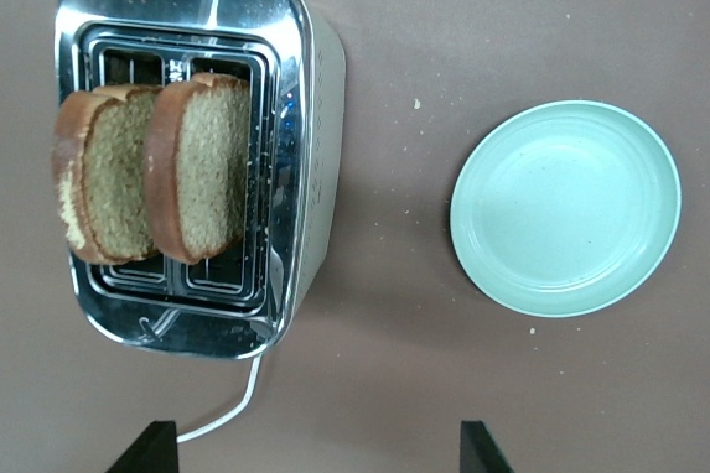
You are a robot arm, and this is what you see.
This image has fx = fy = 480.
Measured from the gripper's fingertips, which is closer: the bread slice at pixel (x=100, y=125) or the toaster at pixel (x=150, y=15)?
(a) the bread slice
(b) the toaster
a
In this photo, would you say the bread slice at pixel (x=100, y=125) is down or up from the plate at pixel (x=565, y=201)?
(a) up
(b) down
a
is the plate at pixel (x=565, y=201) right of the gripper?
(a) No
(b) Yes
b
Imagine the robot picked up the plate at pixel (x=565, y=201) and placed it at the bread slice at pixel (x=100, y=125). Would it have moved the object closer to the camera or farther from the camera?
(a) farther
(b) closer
b
